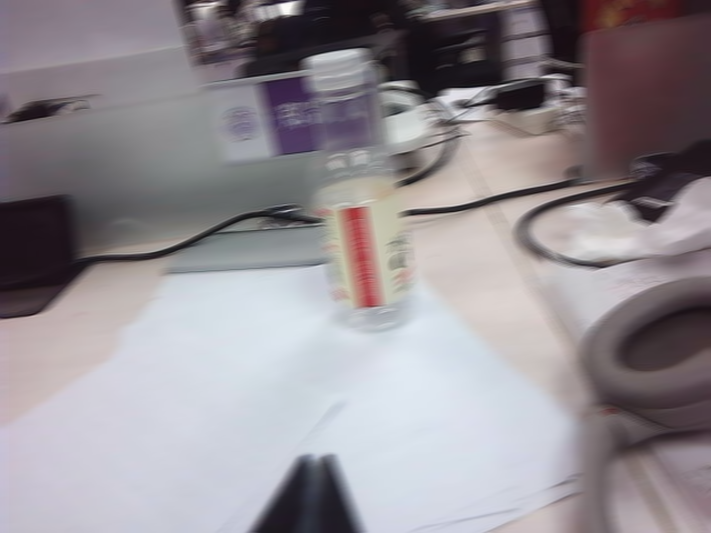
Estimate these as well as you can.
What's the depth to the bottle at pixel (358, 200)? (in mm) 345mm.
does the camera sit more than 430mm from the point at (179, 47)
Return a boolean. True
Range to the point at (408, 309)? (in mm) 399mm.
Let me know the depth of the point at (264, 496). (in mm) 278mm.
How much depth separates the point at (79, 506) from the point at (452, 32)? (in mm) 3250mm.
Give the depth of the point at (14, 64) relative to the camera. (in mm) 698mm.
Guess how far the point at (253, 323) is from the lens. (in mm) 433mm.
